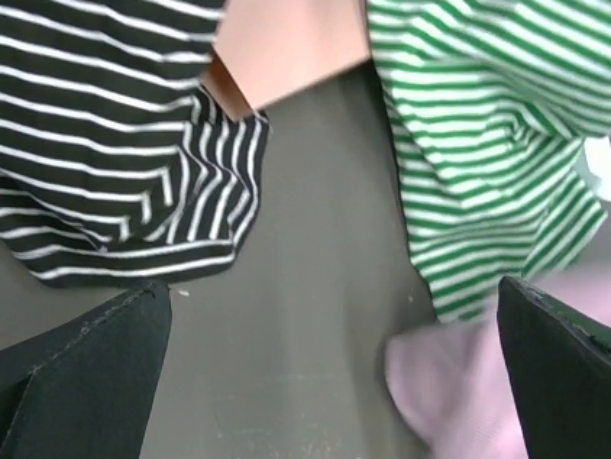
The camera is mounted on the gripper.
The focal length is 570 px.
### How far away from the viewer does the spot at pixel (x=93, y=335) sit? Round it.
~11 cm

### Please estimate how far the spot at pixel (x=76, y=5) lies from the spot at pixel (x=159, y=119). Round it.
~5 cm

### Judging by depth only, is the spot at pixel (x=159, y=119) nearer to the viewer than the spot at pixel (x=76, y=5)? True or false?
false

